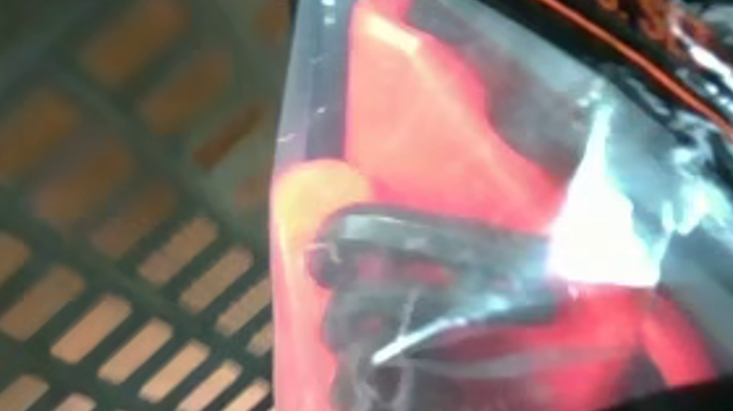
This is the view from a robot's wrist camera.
In this photo, of point (82,32) and point (153,202), the more distant one is point (153,202).
In this photo, of point (184,56) and point (32,404), the more distant one is point (32,404).
In camera coordinates, point (45,197) has a depth of 8.7 in.
Between point (82,32) and point (174,1), the distance is 0.9 in.
The range from the camera to point (174,1) is 8.2 in.
Measured from the camera, point (116,66) is 8.2 in away.
